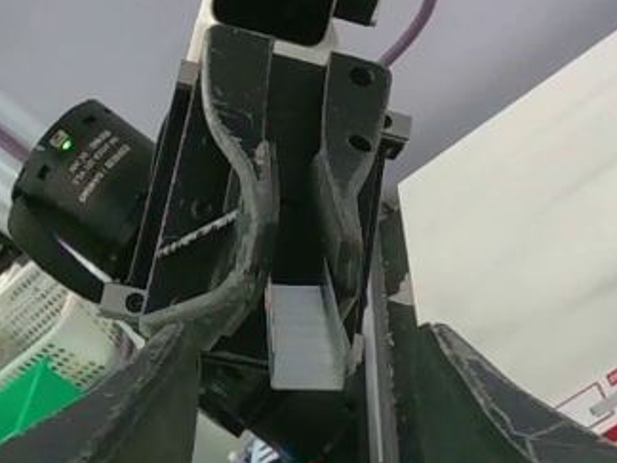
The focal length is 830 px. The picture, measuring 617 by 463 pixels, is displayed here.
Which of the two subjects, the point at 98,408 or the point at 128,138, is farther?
the point at 128,138

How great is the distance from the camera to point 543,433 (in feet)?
0.304

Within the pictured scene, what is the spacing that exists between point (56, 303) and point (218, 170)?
0.951 metres

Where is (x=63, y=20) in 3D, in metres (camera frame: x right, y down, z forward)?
(-0.225, -0.194, 0.758)

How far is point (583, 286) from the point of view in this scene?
0.526 meters

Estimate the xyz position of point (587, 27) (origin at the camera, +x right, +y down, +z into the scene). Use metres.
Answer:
(0.254, -0.185, 0.749)

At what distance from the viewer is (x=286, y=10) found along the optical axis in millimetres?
289

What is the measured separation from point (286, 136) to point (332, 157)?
39 mm

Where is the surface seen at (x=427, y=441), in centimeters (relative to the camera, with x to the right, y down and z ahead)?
(1.7, 3.0, 11.8)

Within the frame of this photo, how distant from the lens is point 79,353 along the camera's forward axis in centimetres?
91.3

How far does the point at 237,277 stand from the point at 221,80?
9.0 centimetres

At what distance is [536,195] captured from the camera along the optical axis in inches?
24.67

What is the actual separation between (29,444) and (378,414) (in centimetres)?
51.1

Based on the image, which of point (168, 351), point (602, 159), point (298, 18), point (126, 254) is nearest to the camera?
point (168, 351)

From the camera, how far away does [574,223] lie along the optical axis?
57.5cm

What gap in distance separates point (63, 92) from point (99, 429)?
2.460 feet

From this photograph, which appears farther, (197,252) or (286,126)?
(286,126)

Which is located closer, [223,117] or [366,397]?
[223,117]

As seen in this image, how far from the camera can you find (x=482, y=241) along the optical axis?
0.639 m

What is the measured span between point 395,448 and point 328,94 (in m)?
0.357

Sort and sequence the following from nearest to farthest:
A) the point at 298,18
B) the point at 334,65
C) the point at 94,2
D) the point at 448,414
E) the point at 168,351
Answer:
the point at 448,414 < the point at 168,351 < the point at 334,65 < the point at 298,18 < the point at 94,2

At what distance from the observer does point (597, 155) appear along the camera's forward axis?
607 millimetres

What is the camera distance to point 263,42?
10.21 inches
